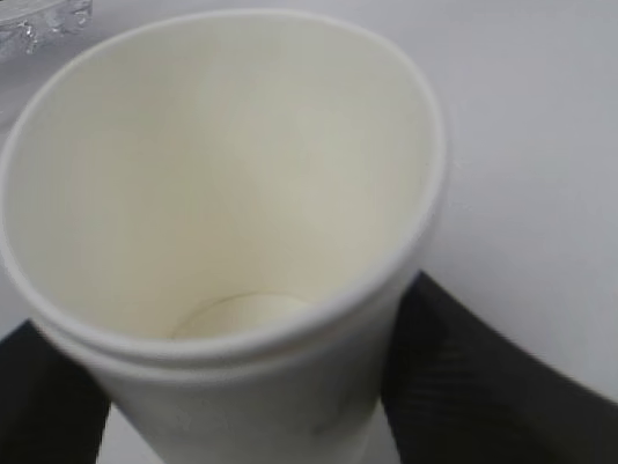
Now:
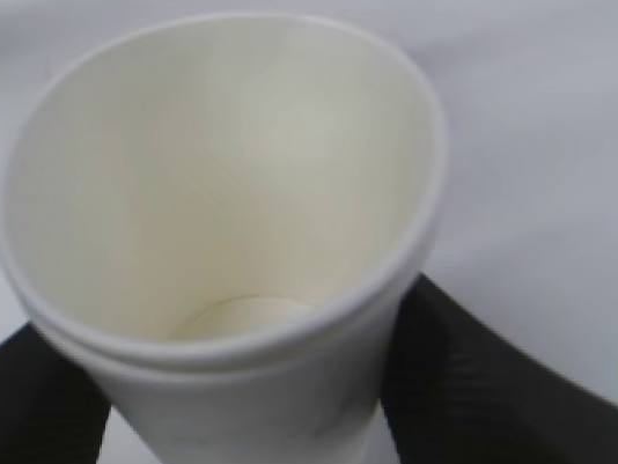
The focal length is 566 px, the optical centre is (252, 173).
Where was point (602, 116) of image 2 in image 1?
[281, 7]
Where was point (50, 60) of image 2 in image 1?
out of view
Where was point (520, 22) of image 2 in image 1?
out of view
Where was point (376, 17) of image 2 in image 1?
out of view
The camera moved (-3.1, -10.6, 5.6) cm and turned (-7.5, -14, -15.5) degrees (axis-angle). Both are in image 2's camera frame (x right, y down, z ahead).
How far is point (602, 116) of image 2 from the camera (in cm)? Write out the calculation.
In image 1: (281, 7)
Lens distortion: small
Without the rotation = (281, 7) rotated by (7.5, 14, 15.5) degrees = (488, -53)
Disparity in y = -53 - 116 = -169 px
Pixels from centre = -53 - 173 = -226 px
Depth = (focal length * move down - pixels from centre * move ahead) / disparity = (566 * (-10.6) - (-226) * 5.6) / (-169) = (-5999.6 - (-1265.6)) / (-169) = -4734 / (-169) = 28.0 cm
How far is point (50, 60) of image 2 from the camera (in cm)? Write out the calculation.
In image 1: out of view, so can't triangulate
Depth by eye ≈ 37.9 cm
